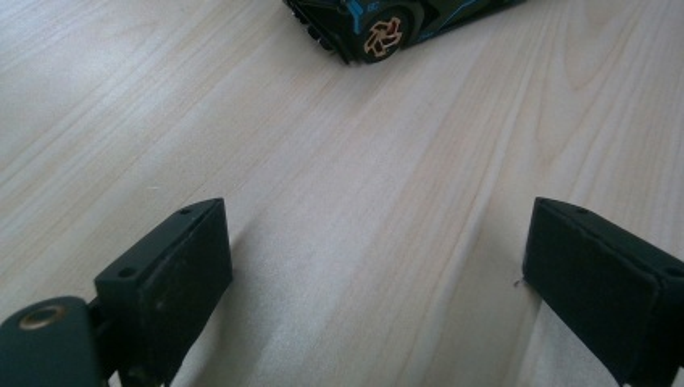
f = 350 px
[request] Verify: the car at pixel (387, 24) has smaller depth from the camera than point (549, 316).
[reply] no
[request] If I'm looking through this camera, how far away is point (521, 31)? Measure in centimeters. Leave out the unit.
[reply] 14.9
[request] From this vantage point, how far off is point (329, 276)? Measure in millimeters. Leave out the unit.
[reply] 98
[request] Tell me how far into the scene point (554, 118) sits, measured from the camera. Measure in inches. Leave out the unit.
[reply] 4.9
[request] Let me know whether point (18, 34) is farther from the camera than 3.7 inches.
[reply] yes
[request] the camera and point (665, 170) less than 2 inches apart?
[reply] no
